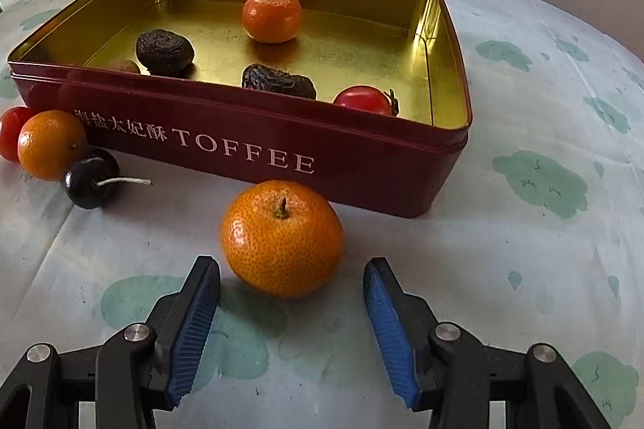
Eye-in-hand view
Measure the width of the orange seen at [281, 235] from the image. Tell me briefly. About 4.1 cm across.
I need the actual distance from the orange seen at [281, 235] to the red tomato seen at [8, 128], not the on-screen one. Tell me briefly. Just about 16.3 cm.
